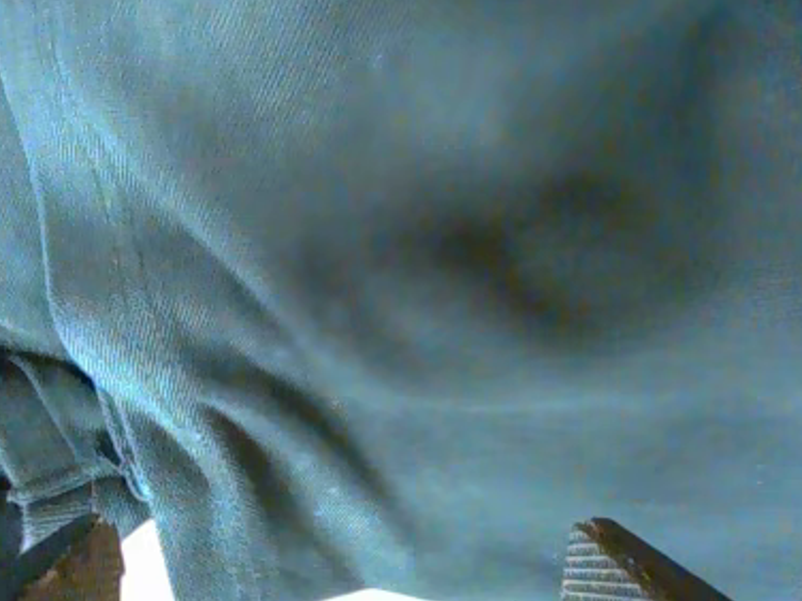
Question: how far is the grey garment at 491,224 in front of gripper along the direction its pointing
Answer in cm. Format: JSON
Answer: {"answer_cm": 5.6}

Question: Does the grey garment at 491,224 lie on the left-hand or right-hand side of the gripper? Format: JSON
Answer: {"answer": "right"}

